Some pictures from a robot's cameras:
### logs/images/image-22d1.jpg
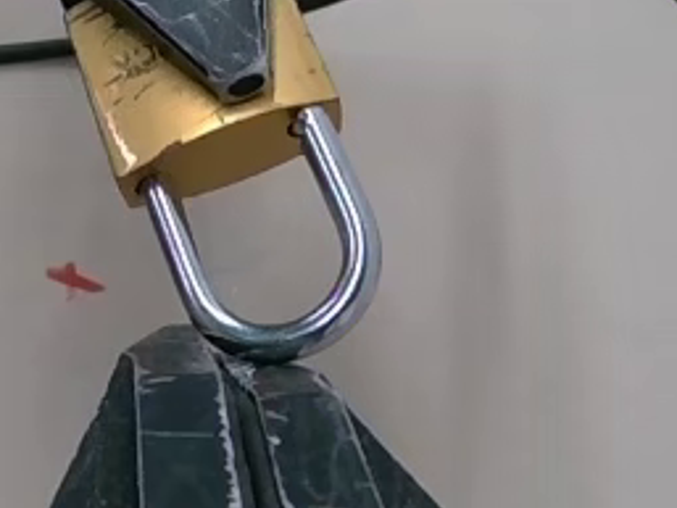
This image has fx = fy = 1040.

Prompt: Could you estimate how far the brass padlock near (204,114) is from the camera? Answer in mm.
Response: 110 mm

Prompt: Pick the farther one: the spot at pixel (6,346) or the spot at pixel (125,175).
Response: the spot at pixel (6,346)

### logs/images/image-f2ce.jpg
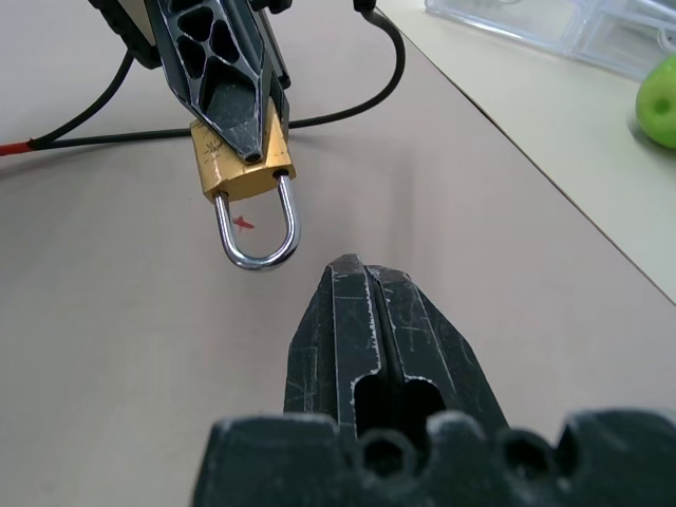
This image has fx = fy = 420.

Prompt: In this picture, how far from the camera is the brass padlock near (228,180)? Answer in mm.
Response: 107 mm

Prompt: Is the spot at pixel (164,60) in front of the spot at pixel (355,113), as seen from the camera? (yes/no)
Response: yes

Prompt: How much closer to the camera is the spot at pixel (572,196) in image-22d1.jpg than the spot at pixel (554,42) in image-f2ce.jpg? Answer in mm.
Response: 108 mm

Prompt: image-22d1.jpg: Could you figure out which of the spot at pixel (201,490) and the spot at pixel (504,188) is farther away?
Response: the spot at pixel (504,188)

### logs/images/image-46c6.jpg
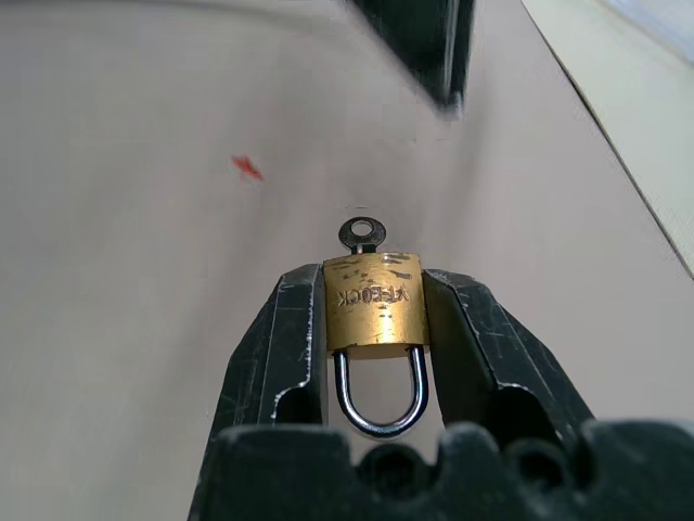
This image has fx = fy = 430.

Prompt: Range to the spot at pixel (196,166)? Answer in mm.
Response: 179 mm

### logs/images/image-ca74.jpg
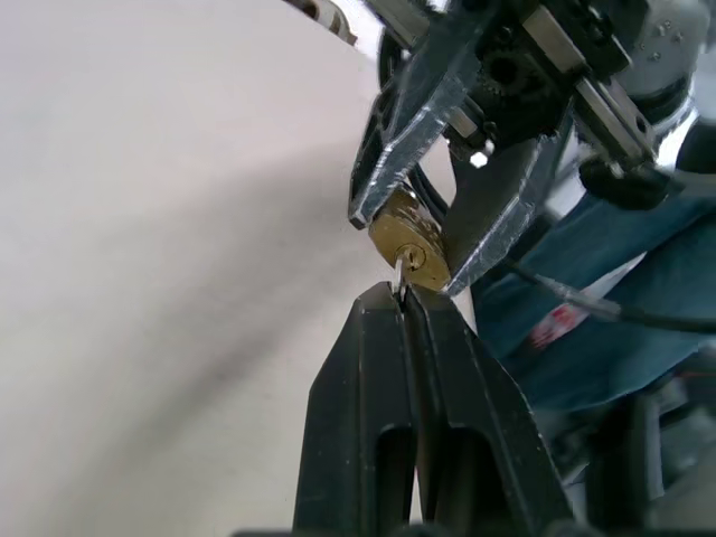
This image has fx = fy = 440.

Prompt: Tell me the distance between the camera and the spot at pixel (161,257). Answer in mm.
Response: 230 mm

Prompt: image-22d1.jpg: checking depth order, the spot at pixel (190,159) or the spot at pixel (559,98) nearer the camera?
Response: the spot at pixel (190,159)

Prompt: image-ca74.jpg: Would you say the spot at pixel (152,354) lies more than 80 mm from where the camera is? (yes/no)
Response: yes

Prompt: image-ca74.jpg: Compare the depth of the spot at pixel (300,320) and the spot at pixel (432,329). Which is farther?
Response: the spot at pixel (300,320)

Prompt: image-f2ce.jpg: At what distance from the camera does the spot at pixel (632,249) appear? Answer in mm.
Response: 270 mm

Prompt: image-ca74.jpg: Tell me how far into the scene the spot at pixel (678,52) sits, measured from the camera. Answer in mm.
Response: 215 mm

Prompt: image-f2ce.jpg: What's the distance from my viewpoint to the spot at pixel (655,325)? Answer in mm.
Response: 236 mm

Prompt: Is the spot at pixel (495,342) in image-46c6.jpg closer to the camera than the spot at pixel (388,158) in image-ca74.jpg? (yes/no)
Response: yes

